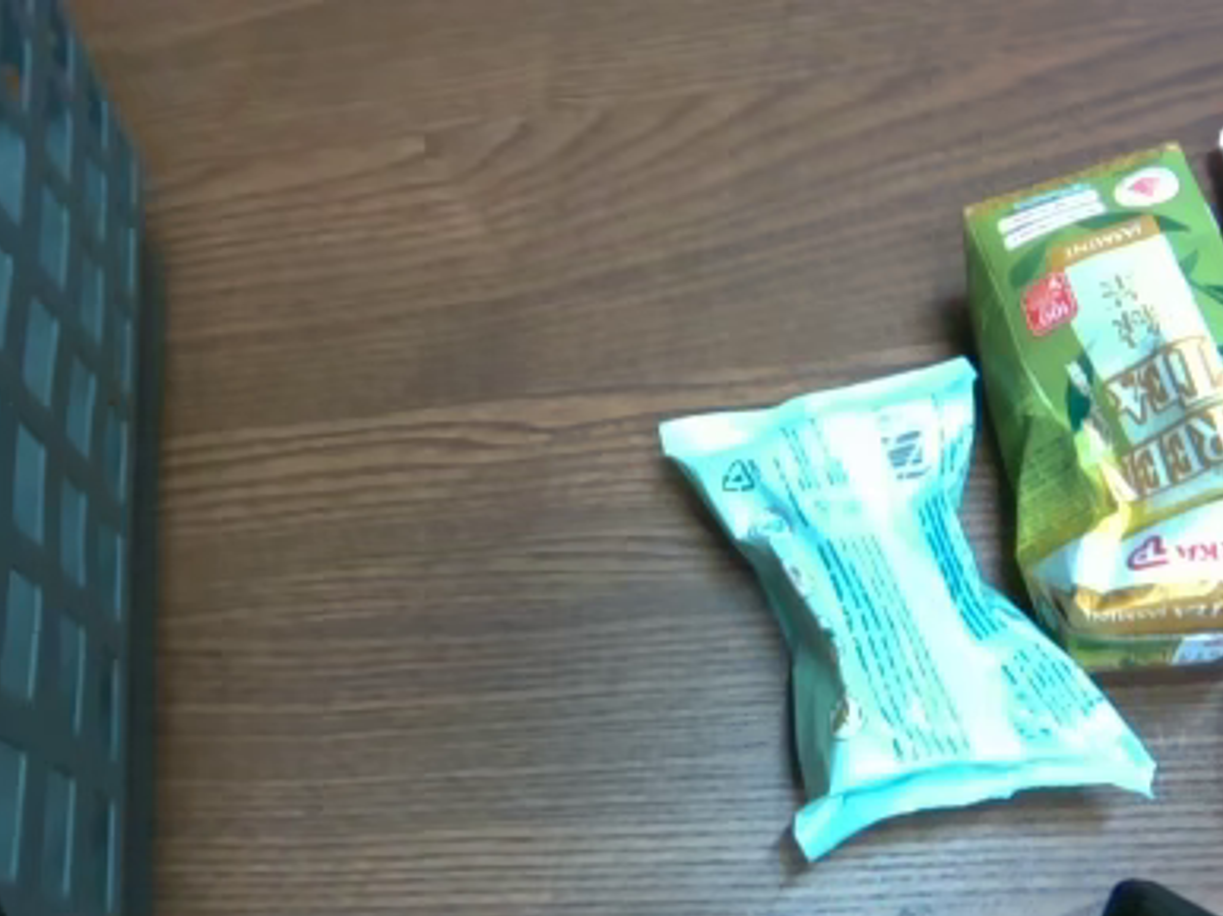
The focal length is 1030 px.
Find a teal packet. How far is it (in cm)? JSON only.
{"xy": [952, 714], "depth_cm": 23.8}
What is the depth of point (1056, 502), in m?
0.258
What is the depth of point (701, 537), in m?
0.304
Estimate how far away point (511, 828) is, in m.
0.279
